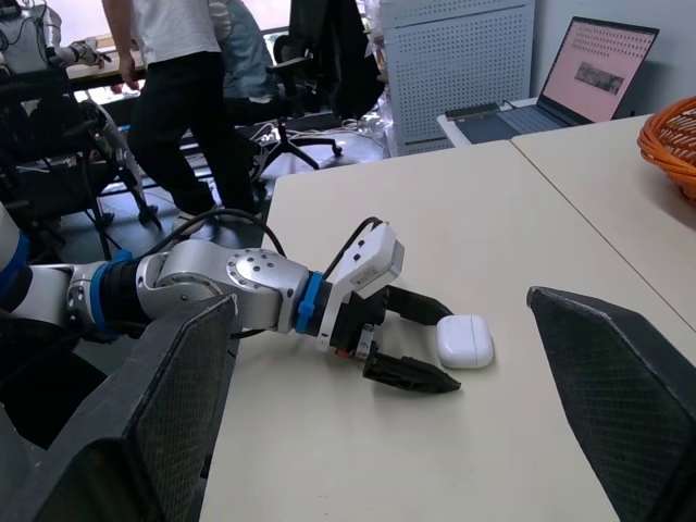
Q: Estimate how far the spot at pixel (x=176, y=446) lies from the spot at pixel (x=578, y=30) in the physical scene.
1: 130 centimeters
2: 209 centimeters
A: 1
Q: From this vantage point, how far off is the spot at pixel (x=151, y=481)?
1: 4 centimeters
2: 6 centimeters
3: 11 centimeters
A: 2
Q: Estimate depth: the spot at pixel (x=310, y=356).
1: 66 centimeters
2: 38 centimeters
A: 2
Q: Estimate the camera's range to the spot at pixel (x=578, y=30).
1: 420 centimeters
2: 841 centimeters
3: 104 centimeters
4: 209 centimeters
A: 3
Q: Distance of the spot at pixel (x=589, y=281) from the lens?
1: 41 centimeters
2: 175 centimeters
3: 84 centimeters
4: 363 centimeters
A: 1
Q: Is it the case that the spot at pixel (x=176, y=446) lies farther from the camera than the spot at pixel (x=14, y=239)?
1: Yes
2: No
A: 2
